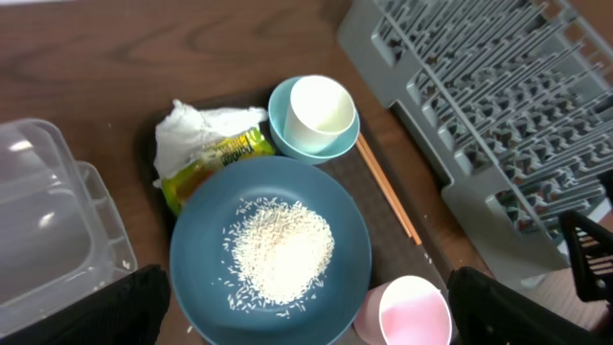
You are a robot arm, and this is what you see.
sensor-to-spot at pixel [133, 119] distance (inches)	14.5
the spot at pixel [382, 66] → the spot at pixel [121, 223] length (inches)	15.8
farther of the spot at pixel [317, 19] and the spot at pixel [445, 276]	spot at pixel [317, 19]
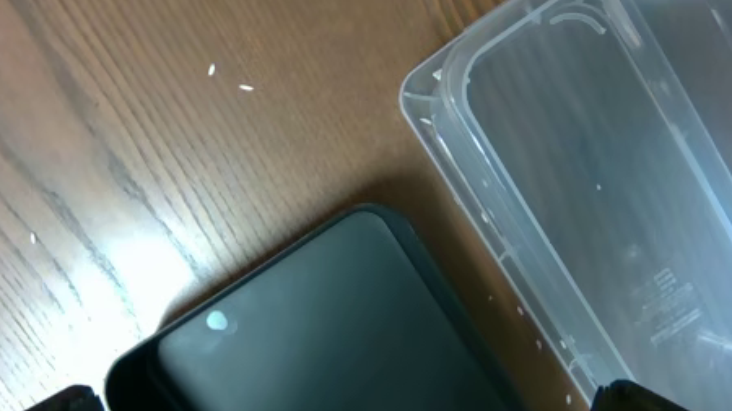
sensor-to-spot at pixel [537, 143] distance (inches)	12.4
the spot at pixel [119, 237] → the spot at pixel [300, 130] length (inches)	4.8
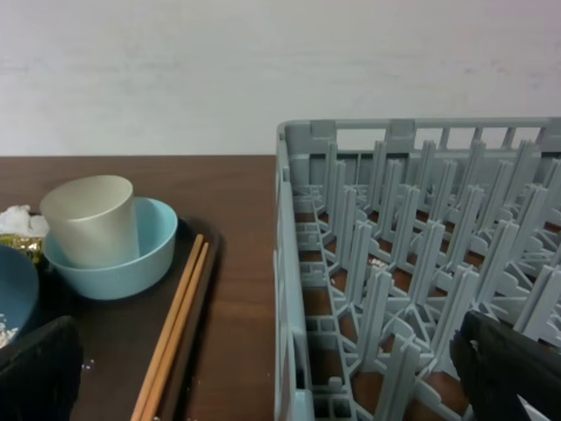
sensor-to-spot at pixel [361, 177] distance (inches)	19.2
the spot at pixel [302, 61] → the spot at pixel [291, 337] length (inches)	18.2
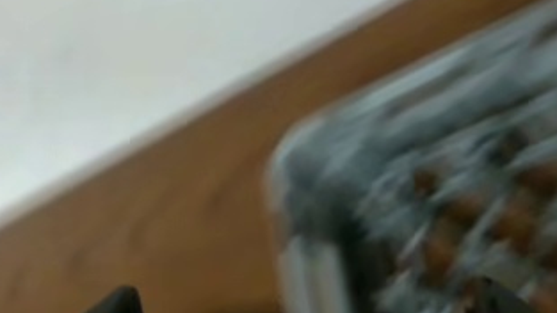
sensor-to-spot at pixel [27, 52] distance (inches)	18.5
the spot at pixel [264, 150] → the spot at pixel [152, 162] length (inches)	5.7
